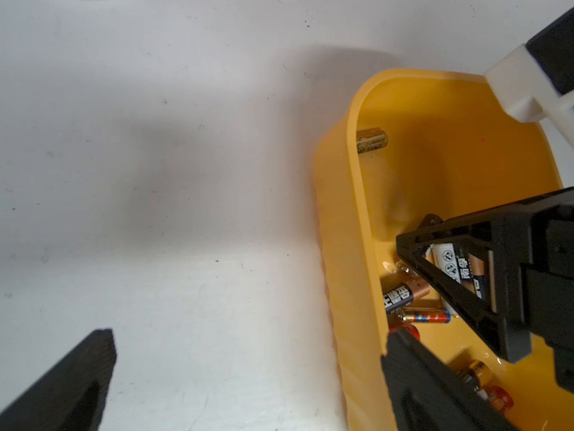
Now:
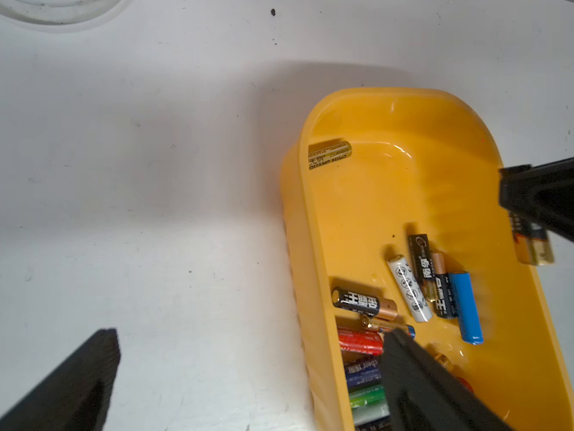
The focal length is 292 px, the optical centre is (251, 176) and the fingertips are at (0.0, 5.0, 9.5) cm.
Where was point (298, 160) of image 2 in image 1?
[346, 140]
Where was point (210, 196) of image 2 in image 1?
[240, 182]
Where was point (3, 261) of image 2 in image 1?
[17, 241]
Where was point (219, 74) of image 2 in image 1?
[249, 54]
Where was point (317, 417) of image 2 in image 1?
[351, 422]
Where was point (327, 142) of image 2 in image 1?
[364, 131]
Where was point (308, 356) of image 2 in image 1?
[343, 356]
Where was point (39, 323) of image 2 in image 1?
[53, 310]
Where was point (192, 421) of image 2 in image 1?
[217, 423]
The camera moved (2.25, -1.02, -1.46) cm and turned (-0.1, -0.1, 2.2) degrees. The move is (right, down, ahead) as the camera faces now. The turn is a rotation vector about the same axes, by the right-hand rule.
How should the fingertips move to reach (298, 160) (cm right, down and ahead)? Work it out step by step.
Match in image 1: (346, 140)
Lens distortion: small
With the camera's turn undone = (346, 140) rotated by (0.1, 0.1, -2.2) degrees = (345, 136)
Shift in x = 345 - 298 = 47 px
Pixels from centre = 345 - 251 = 94 px
Depth = (focal length · move right - pixels from centre · move ahead) / shift = (292 · 2.25 - 94 · (-1.46)) / 47 = (657 - (-137.24)) / 47 = 794.24 / 47 = 16.9 cm
Right of the camera = (x - centre x) · depth / focal length = (298 - 251) · 16.9 / 292 = 2.7 cm
Down from the camera = (y - centre y) · depth / focal length = (160 - 176) · 16.9 / 292 = -0.9 cm
Offset = (right, down, depth) - fingertips = (2.7, -0.9, 16.9) - (0.0, 5.0, 9.5) = (2.7, -5.9, 7.4) cm
Would the fingertips close on that exact spot? no
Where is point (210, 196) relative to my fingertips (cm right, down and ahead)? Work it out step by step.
Match in image 1: (240, 182)
Lens distortion: small
With the camera's turn undone = (240, 182) rotated by (0.1, 0.1, -2.2) degrees = (241, 182)
Shift in x = 241 - 210 = 31 px
Pixels from centre = 241 - 251 = -10 px
Depth = (focal length · move right - pixels from centre · move ahead) / shift = (292 · 2.25 - (-10) · (-1.46)) / 31 = (657 - 14.6) / 31 = 642.4 / 31 = 20.7 cm
Right of the camera = (x - centre x) · depth / focal length = (210 - 251) · 20.7 / 292 = -2.9 cm
Down from the camera = (y - centre y) · depth / focal length = (196 - 176) · 20.7 / 292 = 1.4 cm
Offset = (right, down, depth) - fingertips = (-2.9, 1.4, 20.7) - (0.0, 5.0, 9.5) = (-2.9, -3.6, 11.2) cm
Would the fingertips close on that exact spot? no
